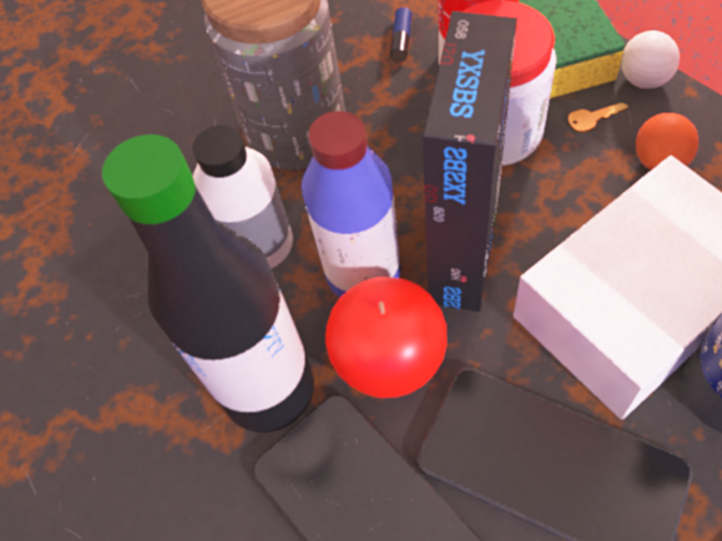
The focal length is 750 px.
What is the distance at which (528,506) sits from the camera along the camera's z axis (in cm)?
42.3

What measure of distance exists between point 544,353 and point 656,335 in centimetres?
8.0

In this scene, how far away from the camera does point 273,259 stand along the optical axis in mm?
521

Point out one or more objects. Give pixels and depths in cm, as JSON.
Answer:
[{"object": "key", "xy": [591, 117], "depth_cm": 56.4}, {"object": "ball", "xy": [650, 60], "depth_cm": 54.5}]

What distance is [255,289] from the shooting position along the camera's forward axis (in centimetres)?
35.0

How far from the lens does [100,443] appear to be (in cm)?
47.7

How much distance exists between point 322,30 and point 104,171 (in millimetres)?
234

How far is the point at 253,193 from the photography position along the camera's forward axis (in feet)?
1.515

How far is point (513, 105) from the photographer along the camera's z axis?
0.491 m

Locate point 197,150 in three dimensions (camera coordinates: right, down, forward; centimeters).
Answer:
(-9.6, -7.1, 44.5)

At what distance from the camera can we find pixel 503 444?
44.2cm

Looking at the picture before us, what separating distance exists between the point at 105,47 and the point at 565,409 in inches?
19.19

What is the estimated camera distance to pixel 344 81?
0.610 meters

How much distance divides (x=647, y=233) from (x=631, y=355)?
0.084 m

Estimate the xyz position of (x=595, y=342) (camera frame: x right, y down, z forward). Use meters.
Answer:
(0.133, 0.041, 0.417)
